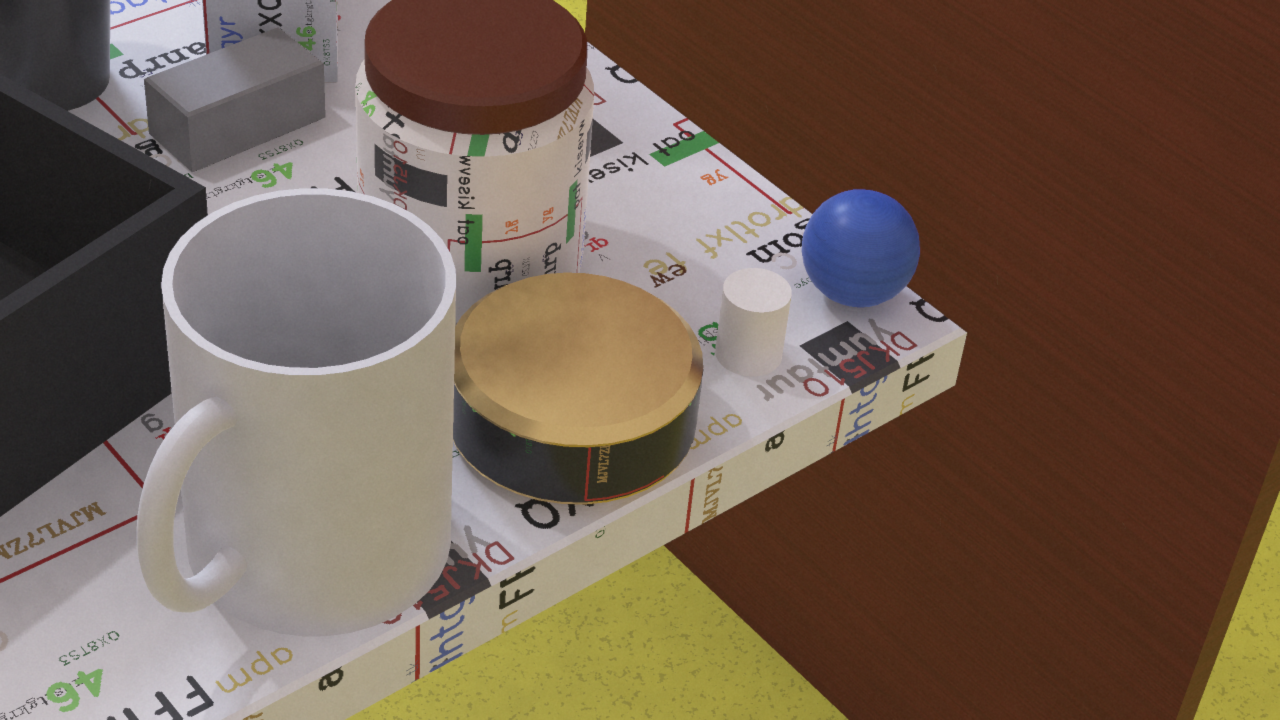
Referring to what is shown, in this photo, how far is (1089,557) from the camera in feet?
3.900

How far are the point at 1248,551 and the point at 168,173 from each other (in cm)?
62.5

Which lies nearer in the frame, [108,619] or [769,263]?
[108,619]

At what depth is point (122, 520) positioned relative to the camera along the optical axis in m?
0.701

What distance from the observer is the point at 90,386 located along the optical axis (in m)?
0.707

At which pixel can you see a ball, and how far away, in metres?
(860, 248), 0.776 metres

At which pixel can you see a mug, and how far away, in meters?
[305,449], 0.618 meters

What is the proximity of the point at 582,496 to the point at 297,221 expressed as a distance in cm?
13.0

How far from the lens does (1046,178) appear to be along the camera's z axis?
110.1 centimetres

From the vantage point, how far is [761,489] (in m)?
0.770

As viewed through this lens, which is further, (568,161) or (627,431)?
(568,161)

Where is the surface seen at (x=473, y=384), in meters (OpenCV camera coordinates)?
(-0.054, 0.008, 0.709)

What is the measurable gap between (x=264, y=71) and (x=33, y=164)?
0.118 meters

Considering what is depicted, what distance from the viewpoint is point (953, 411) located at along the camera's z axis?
1.233m

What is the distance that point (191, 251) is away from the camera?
0.641m

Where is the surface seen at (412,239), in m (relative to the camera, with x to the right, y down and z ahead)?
(-0.068, -0.036, 0.656)

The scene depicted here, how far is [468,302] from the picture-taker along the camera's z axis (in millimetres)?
768

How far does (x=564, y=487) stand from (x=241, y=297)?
12.1 cm

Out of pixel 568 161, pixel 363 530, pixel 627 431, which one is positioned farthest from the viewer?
pixel 568 161
